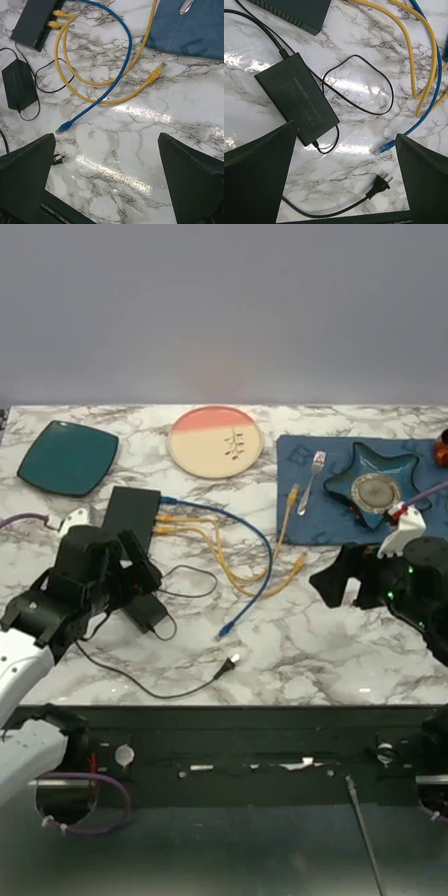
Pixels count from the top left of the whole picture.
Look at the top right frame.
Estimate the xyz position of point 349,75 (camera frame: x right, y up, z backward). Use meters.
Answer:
(0.021, 0.057, -0.287)

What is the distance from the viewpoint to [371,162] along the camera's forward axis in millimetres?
322

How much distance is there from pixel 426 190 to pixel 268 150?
0.09 m

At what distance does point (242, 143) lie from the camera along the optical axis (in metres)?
0.24

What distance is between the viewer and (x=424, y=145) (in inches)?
14.44

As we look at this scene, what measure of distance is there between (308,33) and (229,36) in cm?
9.5

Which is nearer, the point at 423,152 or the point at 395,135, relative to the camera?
the point at 423,152

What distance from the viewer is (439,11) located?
0.34 metres

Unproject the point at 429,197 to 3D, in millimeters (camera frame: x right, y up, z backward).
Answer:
(44, -40, -82)

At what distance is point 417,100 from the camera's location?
0.34 metres

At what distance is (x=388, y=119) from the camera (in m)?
0.33

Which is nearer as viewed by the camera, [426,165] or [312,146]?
[426,165]

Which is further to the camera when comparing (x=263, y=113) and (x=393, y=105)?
(x=393, y=105)

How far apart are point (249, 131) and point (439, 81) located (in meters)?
0.33

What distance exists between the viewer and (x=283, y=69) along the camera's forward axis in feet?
0.71

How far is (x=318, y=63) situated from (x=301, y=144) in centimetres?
12.1

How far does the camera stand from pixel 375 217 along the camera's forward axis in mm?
342
